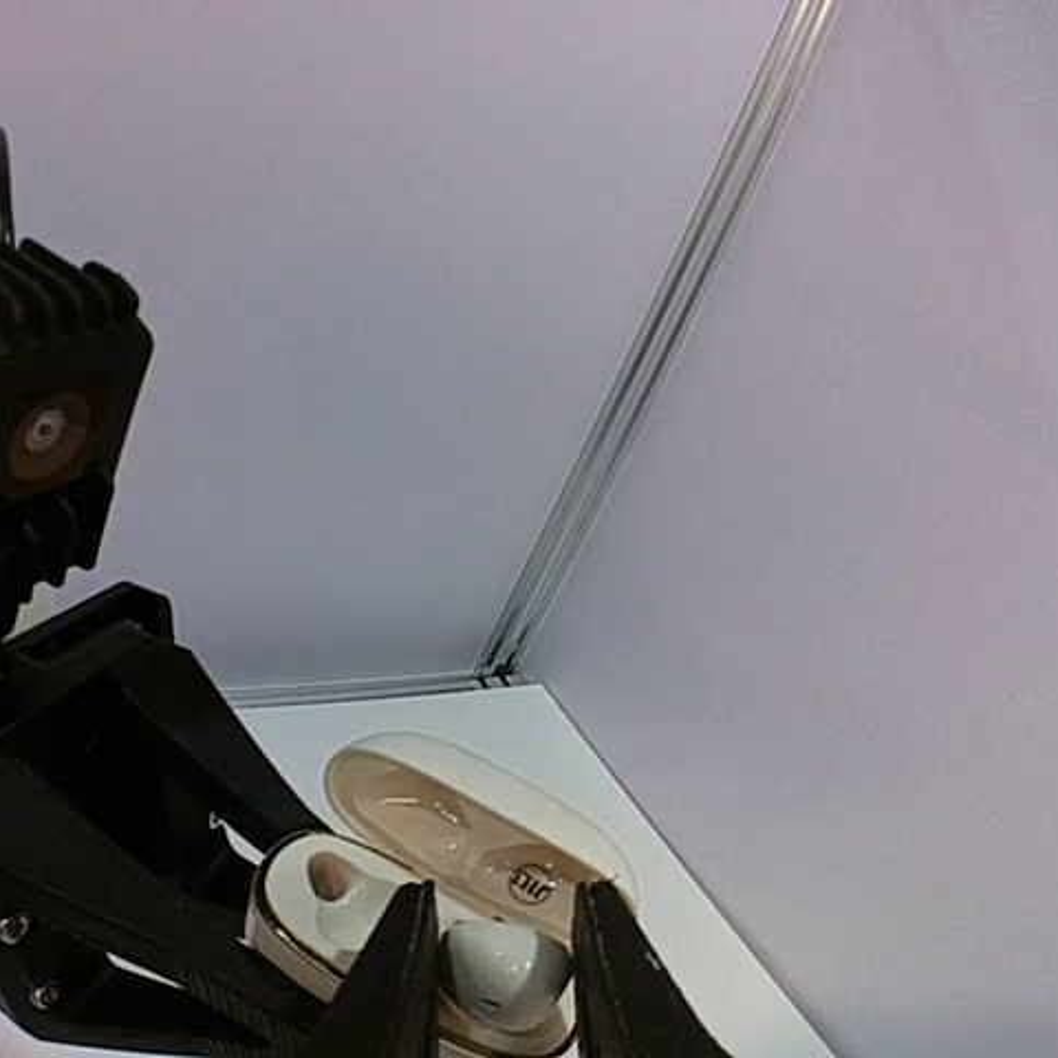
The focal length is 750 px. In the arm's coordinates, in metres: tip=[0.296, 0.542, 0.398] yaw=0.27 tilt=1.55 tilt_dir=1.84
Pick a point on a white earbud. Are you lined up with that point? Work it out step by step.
White earbud: pixel (503, 970)
Where the gripper would land if it went straight down: (503, 914)
Offset right in the image ~ 0.000 m
Offset up in the image ~ -0.009 m
Image right, in the arm's axes = (cos(yaw), sin(yaw)) = (cos(0.27), sin(0.27)) = (0.964, 0.267)
Image up, in the arm's axes = (-sin(yaw), cos(yaw)) = (-0.267, 0.964)
Move = offset right * image right + offset up * image up = 0.000 * (0.964, 0.267) + (-0.009) * (-0.267, 0.964) = (0.002, -0.009) m
Goal = tip + move = (0.296, 0.542) + (0.002, -0.009) = (0.298, 0.533) m
Length of the move = sqrt(0.002**2 + (-0.009)**2) = 0.009 m
Lined up (within 0.02 m)? 0.009 < 0.02, so yes
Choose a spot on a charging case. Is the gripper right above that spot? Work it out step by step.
Charging case: pixel (439, 816)
Where the gripper would land if it went straight down: (503, 914)
Offset right in the image ~ -0.010 m
Offset up in the image ~ 0.017 m
Image right, in the arm's axes = (cos(yaw), sin(yaw)) = (cos(0.27), sin(0.27)) = (0.964, 0.267)
Image up, in the arm's axes = (-sin(yaw), cos(yaw)) = (-0.267, 0.964)
Move = offset right * image right + offset up * image up = -0.010 * (0.964, 0.267) + 0.017 * (-0.267, 0.964) = (-0.014, 0.014) m
Goal = tip + move = (0.296, 0.542) + (-0.014, 0.014) = (0.282, 0.556) m
Length of the move = sqrt((-0.014)**2 + 0.014**2) = 0.01980 m
Lined up (within 0.02 m)? 0.01980 < 0.02, so yes
